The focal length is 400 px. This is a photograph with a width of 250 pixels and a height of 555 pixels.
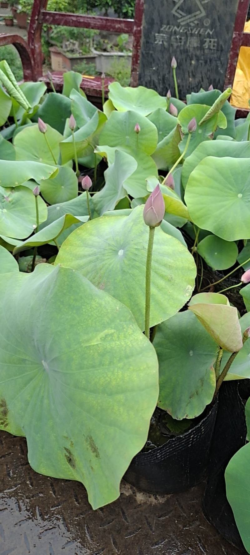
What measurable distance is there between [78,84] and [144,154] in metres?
0.68

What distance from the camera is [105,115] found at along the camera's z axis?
145 centimetres

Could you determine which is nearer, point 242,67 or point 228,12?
point 228,12

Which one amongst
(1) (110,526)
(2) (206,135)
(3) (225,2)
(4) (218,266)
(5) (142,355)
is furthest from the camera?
(3) (225,2)

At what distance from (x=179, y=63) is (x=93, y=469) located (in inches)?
74.6

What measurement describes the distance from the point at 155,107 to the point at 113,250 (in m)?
1.09

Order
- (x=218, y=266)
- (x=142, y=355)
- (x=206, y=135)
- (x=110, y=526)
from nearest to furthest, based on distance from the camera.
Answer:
(x=142, y=355) < (x=110, y=526) < (x=218, y=266) < (x=206, y=135)

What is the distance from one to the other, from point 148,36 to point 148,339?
178 cm

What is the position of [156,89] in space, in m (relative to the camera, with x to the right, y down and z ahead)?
(0.16, -0.94, 1.98)

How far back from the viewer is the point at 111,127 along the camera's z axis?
137 cm

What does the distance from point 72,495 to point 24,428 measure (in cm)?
37

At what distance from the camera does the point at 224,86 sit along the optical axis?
74.6 inches

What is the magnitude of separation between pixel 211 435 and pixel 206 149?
2.53ft

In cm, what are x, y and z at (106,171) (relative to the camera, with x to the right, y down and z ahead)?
(-6, -32, 121)

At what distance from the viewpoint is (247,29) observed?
3545 millimetres

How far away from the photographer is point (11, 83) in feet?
4.91

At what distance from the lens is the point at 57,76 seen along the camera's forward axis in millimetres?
2145

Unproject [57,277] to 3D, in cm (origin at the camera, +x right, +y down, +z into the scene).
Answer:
(-11, 0, 66)

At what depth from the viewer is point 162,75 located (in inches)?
76.4

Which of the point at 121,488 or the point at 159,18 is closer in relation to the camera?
the point at 121,488

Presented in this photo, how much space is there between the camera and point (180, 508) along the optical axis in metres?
0.92

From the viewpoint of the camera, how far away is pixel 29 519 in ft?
2.93

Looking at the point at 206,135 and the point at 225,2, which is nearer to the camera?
the point at 206,135
